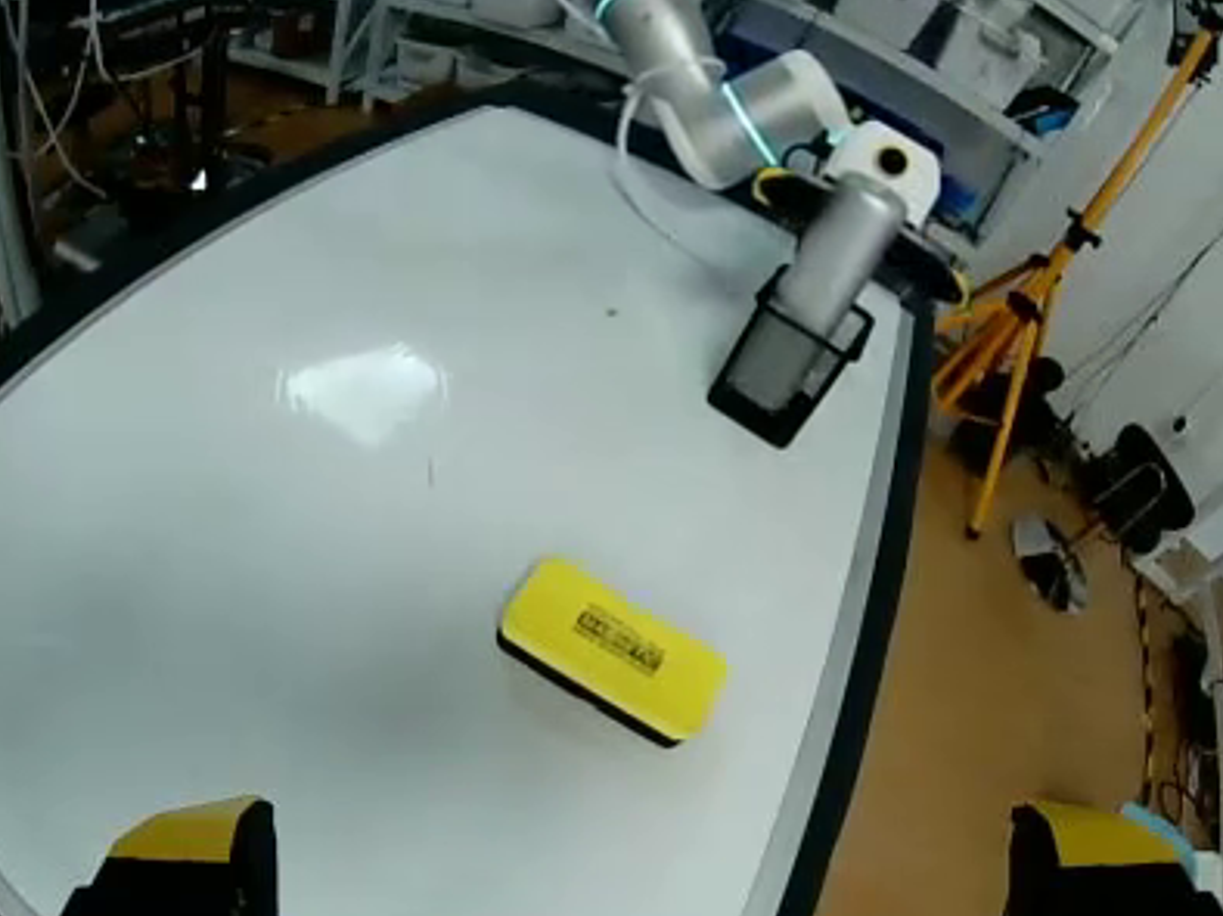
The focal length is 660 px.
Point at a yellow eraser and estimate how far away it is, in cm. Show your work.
Pixel: (569, 625)
Edges: (515, 593), (709, 711)
Size in the image = √((709 − 515)² + (711 − 593)²) = 227 px
True size ≈ 11.0 cm
Distance = focal length × true size ÷ size in the image = 660 × 11.0 ÷ 227 = 32.0 cm
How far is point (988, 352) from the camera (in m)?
1.731
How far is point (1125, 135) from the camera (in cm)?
147.8
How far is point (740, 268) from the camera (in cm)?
61.5
